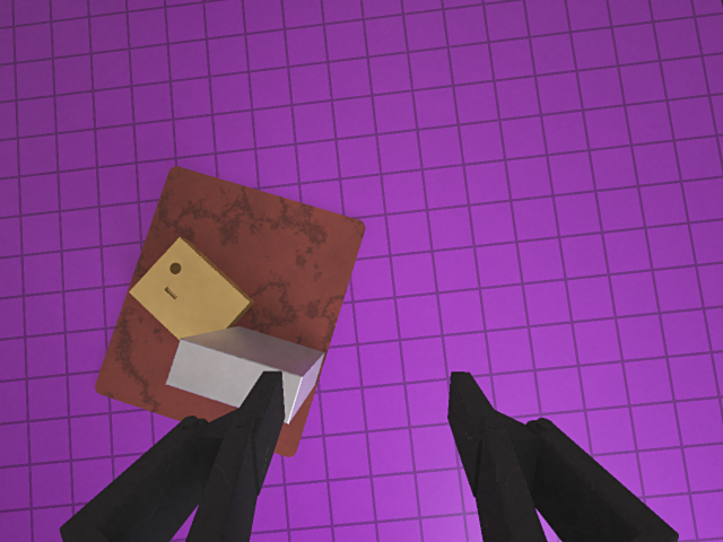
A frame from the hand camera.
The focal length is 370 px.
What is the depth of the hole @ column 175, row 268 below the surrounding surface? 0.013 m.
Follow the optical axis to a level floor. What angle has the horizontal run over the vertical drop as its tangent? 5°.
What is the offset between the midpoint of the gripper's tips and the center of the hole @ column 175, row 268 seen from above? 0.209 m.
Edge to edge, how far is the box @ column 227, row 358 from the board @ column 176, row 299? 0.005 m.
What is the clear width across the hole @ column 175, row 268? 0.012 m.
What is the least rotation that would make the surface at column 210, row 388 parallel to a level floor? 0°.
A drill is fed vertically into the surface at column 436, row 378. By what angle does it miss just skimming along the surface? 90°.
